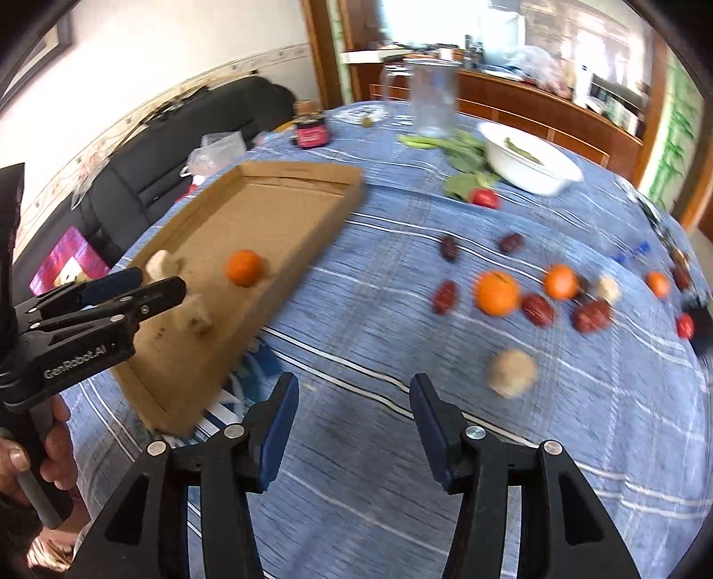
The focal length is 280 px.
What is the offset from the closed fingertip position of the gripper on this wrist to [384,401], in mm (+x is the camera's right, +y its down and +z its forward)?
(20, 25, 40)

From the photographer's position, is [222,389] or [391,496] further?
[222,389]

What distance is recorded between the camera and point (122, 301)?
0.105m

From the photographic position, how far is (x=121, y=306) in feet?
0.334

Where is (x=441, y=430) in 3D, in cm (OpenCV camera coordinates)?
(2.8, 3.9, 7.6)

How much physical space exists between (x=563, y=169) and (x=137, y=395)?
534 mm

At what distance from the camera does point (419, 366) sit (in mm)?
180

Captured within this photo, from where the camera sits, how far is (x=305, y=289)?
0.756ft

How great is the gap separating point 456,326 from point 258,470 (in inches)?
6.65

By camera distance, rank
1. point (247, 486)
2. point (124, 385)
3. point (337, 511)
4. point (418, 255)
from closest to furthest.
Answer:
point (247, 486) < point (337, 511) < point (124, 385) < point (418, 255)

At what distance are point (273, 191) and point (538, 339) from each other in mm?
345

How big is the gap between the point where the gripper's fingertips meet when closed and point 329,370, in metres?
0.060

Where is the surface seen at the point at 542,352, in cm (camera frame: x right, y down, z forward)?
(14.5, 3.5, 17.0)

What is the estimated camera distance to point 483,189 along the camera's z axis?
0.248m

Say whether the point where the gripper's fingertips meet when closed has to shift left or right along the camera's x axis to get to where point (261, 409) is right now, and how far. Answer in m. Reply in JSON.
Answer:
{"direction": "left", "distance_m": 0.033}

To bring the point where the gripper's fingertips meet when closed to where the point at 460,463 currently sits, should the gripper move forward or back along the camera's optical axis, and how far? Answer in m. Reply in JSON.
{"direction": "back", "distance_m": 0.064}

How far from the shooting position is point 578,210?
0.837 ft

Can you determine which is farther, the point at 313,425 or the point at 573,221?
the point at 573,221

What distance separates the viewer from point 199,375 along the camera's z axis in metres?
0.156

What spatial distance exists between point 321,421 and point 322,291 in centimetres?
10.6

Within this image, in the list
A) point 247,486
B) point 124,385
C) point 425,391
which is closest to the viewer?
point 247,486

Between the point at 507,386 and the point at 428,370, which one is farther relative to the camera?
the point at 428,370

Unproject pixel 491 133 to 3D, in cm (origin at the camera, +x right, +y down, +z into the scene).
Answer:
(19.2, -24.0, 28.5)

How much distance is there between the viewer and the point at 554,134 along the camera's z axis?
54.0 cm

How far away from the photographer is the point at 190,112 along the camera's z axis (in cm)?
77.9

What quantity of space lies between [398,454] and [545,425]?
105mm

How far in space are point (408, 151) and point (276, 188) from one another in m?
0.201
